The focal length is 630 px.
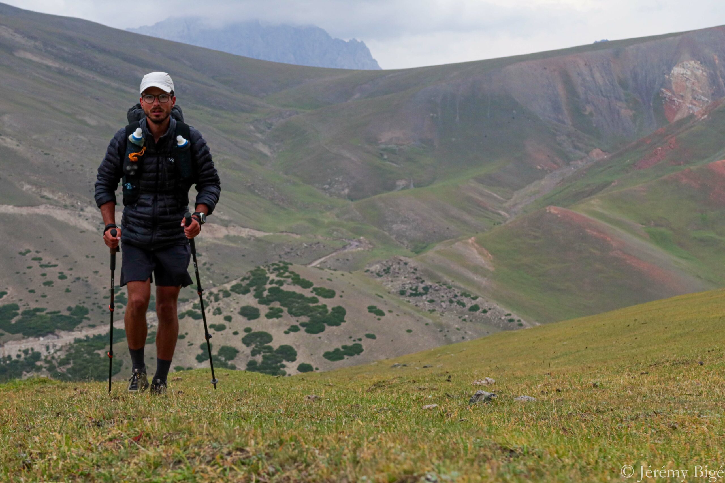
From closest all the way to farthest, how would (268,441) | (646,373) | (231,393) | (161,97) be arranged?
(268,441), (161,97), (231,393), (646,373)

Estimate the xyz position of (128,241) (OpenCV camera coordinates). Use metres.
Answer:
(-3.23, 0.00, 8.73)

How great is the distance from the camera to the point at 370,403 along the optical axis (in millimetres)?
9711

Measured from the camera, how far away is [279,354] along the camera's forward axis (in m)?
59.0

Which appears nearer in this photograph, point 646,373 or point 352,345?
point 646,373

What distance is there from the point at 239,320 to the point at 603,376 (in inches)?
2015

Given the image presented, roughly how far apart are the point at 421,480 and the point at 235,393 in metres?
7.43

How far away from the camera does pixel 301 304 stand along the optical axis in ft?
222

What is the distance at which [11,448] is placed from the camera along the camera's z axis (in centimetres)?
578

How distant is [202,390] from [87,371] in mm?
48684

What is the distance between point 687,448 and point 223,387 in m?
10.1

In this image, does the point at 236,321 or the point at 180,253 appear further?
the point at 236,321

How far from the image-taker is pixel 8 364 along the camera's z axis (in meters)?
63.5

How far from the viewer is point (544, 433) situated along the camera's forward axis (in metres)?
6.42

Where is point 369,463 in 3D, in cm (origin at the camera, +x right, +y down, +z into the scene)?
(5, 155, 440)

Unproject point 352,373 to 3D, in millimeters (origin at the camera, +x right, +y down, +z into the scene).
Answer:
(-593, 7586, 36188)

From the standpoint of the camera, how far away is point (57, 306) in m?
79.5

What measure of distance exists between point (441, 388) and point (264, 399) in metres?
5.57

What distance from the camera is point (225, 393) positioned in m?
11.0

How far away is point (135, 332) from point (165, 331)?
450 mm

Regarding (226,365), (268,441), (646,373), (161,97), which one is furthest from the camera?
(226,365)

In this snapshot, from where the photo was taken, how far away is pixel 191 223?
8.77 meters

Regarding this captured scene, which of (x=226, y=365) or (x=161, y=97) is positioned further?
(x=226, y=365)
